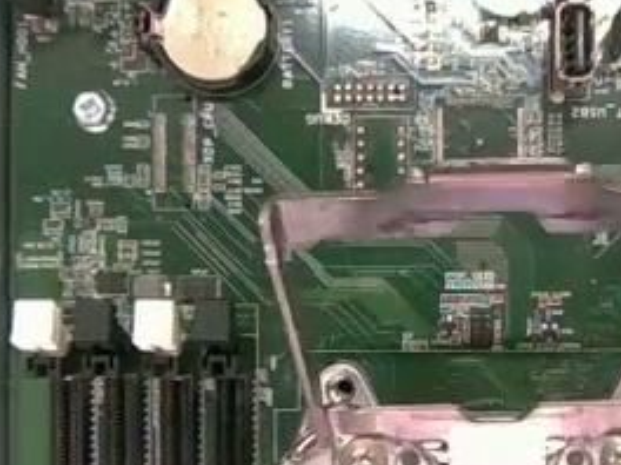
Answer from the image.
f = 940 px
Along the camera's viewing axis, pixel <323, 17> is 18.0cm out.
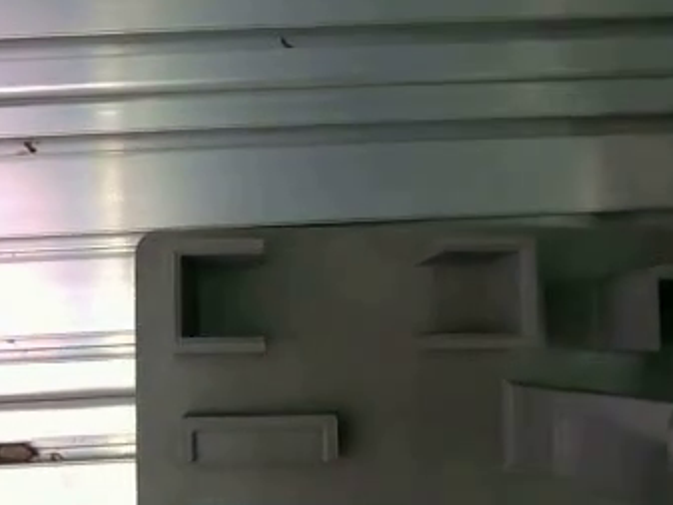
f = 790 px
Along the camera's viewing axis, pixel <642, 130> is 34.0cm out.
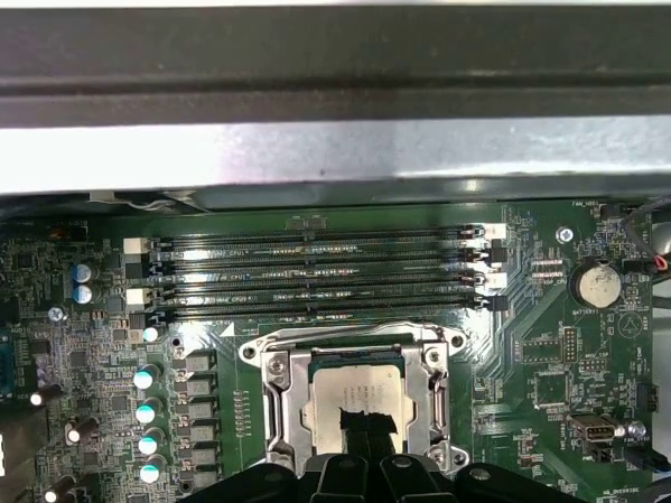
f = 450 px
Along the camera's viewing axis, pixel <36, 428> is 18.7cm out.
